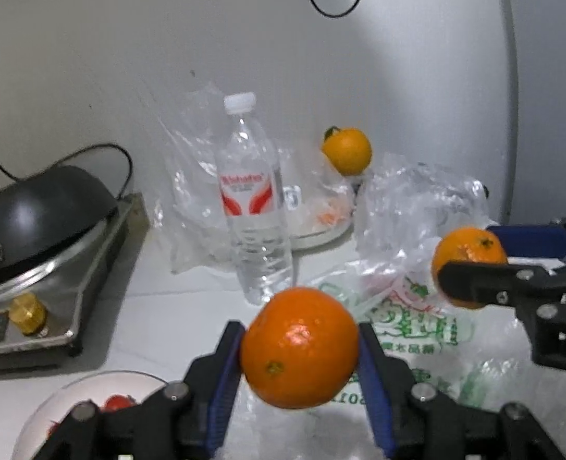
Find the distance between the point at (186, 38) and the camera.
0.537 m
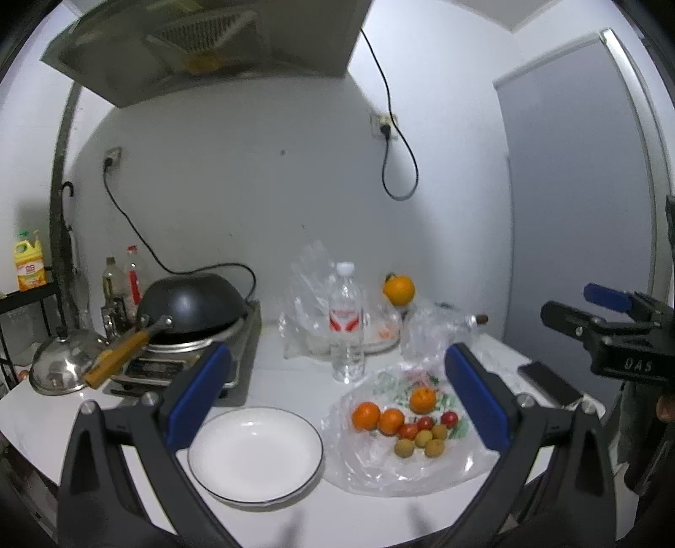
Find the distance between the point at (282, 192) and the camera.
0.749 m
